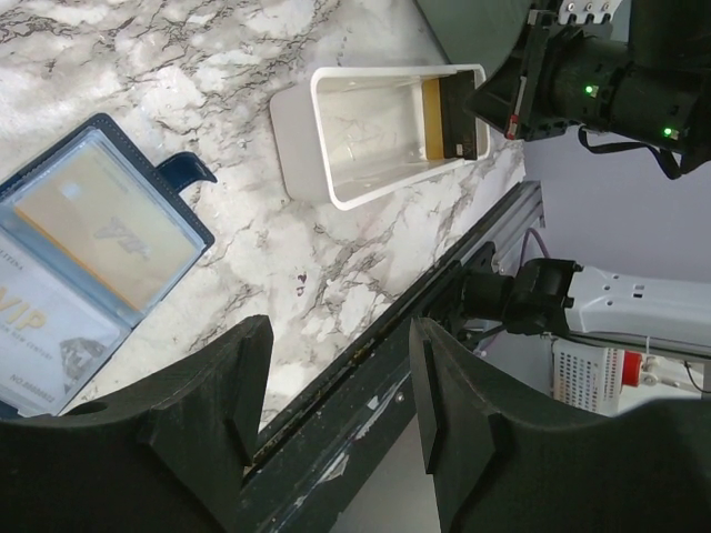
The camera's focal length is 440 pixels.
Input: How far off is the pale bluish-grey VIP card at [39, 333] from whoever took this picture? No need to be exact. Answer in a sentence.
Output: The pale bluish-grey VIP card at [39, 333] is at a depth of 23 centimeters.
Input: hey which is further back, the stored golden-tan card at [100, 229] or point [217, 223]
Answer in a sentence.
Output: Between the stored golden-tan card at [100, 229] and point [217, 223], the one lying at greater depth is point [217, 223].
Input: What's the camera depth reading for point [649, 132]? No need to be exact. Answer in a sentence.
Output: From the viewpoint of this photo, point [649, 132] is 28 centimeters away.
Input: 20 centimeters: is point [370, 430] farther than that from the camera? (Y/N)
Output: Y.
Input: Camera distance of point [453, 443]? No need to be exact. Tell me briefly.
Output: The camera sees point [453, 443] at a depth of 9 centimeters.
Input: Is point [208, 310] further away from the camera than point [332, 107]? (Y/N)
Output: N.
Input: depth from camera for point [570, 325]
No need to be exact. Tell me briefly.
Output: Point [570, 325] appears at a camera distance of 49 centimeters.
